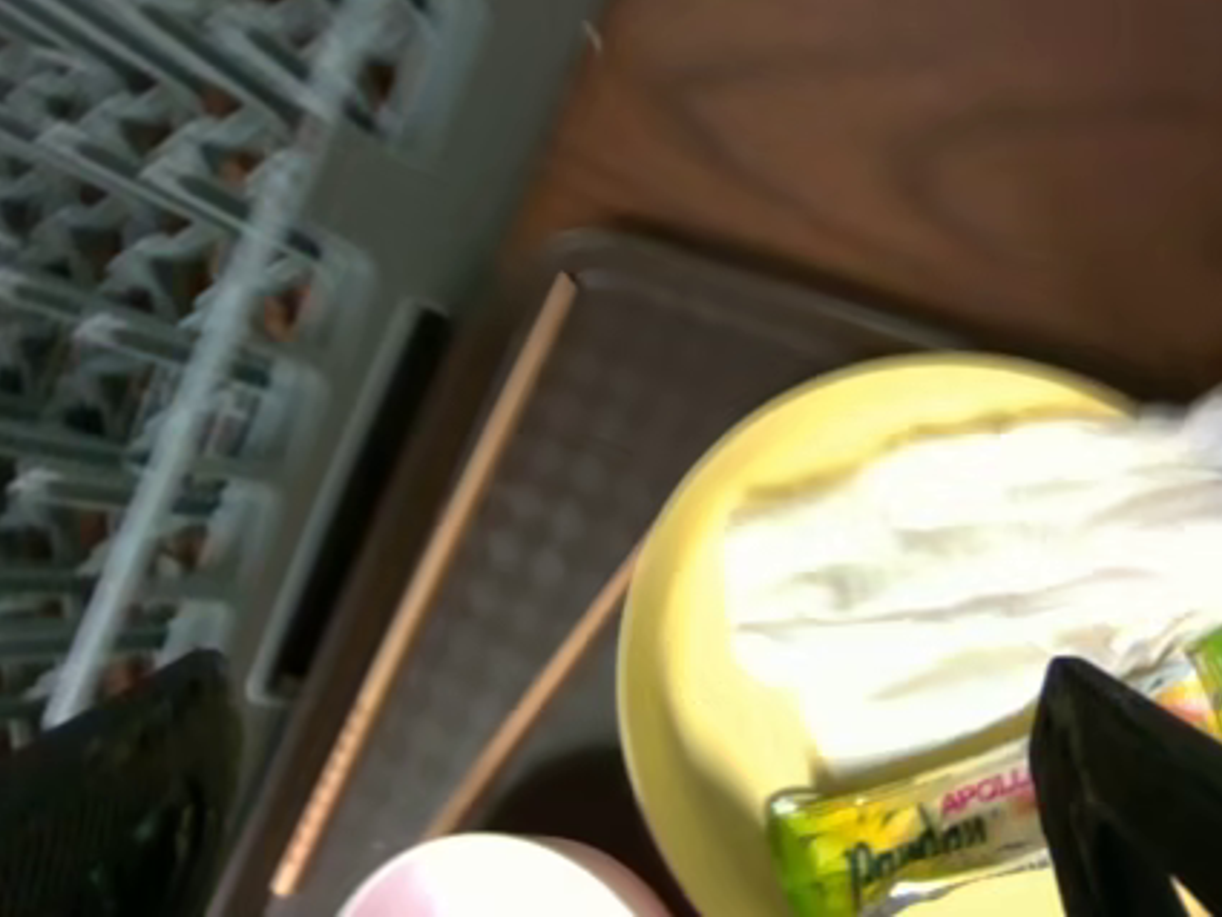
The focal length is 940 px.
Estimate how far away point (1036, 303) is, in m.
0.290
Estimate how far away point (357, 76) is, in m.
0.279
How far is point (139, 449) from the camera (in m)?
0.376
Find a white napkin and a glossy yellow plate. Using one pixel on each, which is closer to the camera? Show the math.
White napkin: at (1039, 541), depth ≈ 25.2 cm
Glossy yellow plate: at (720, 748), depth ≈ 29.0 cm
Compare the depths: 25.2 < 29.0
Closer to the camera: white napkin
